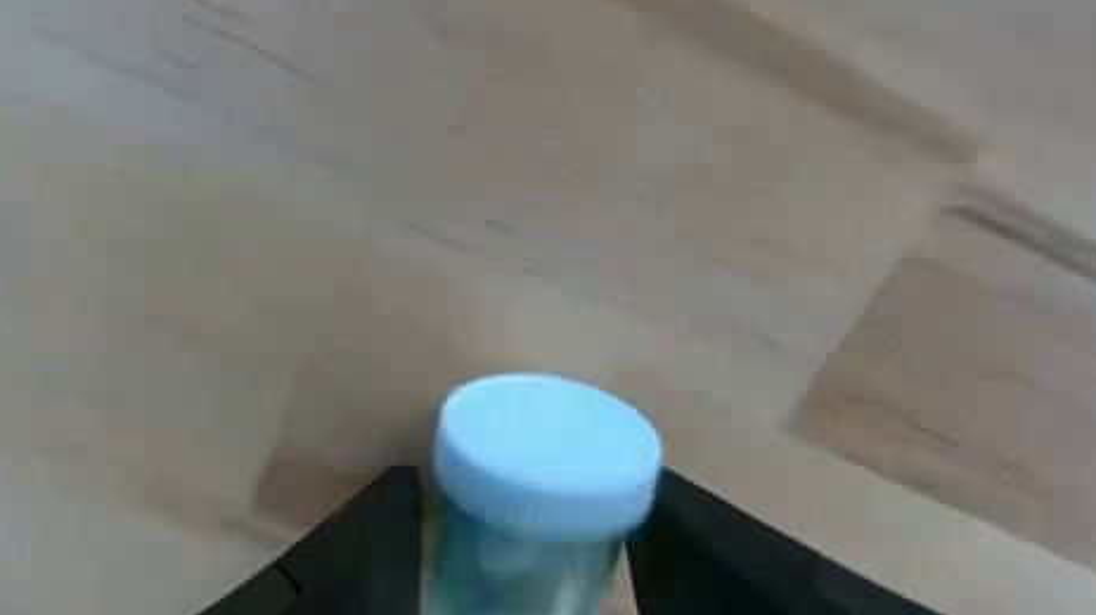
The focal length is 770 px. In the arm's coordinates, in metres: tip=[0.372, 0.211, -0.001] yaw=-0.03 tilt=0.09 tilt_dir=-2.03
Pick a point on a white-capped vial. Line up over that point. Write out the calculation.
White-capped vial: pixel (550, 452)
Where the gripper would land: (536, 492)
Offset right in the image ≈ 0.000 m
Offset up in the image ≈ 0.015 m
Image right, in the arm's axes = (cos(yaw), sin(yaw)) = (cos(-0.03), sin(-0.03)) = (1.000, -0.030)
Image up, in the arm's axes = (-sin(yaw), cos(yaw)) = (0.030, 1.000)
Move = offset right × image right + offset up × image up = 0.000 × (1.000, -0.030) + 0.015 × (0.030, 1.000) = (0.000, 0.015) m
Target = tip + move = (0.372, 0.211) + (0.000, 0.015) = (0.372, 0.226) m
Distance to move = √(0.000² + 0.015²) = 0.015 m
Lined up already (within 0.02 m)? 0.015 < 0.02, so yes
